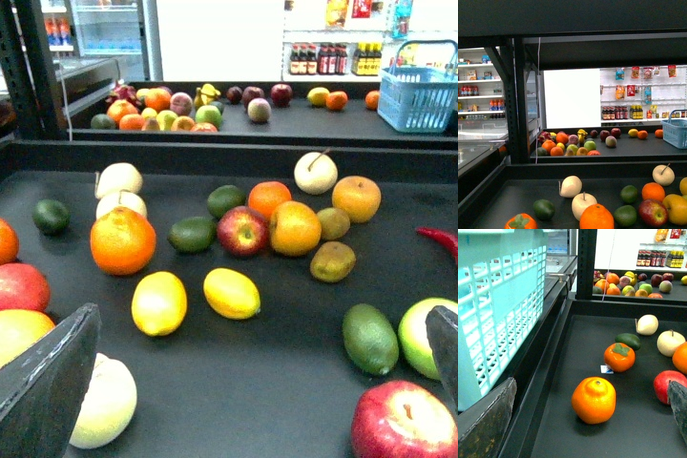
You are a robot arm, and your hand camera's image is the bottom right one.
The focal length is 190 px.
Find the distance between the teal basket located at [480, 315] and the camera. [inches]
It's roughly 8.4 inches from the lens.
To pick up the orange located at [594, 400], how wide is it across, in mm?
About 104 millimeters.
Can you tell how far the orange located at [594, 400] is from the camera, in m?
Somewhere near 0.406 meters.
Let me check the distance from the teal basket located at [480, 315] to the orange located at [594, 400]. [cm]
My estimate is 28.7 centimeters.
